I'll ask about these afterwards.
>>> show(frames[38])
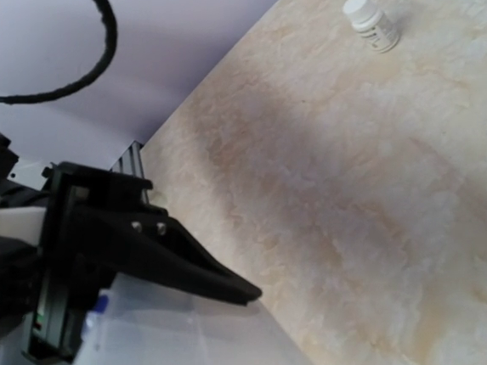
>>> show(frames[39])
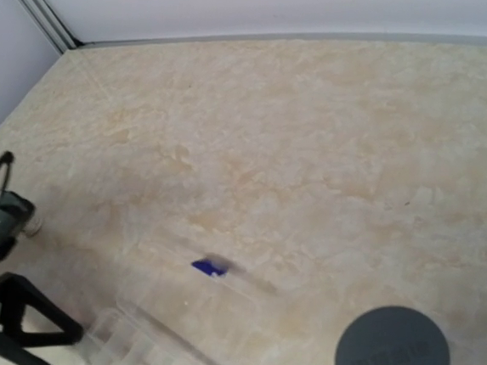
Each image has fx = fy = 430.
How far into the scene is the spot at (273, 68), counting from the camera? That's 0.516 meters.
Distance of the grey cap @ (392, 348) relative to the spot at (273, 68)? Looks like 0.399 meters.
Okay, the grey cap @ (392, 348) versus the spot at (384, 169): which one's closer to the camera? The grey cap @ (392, 348).
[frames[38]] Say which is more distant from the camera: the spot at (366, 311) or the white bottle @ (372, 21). Looks like the white bottle @ (372, 21).
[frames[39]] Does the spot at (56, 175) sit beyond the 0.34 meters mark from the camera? yes
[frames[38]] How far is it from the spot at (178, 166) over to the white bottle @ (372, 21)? 0.331 meters or so.
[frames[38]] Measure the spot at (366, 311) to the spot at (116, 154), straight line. My estimate is 0.611 meters.
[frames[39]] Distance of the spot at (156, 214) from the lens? Maybe 0.436 meters.
